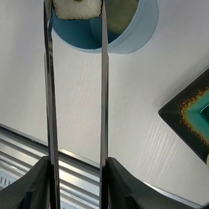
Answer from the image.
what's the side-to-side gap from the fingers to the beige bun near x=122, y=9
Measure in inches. 2.4 in to the right.
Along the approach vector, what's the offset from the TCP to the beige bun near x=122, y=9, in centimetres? The beige bun near x=122, y=9: 26.9 cm.
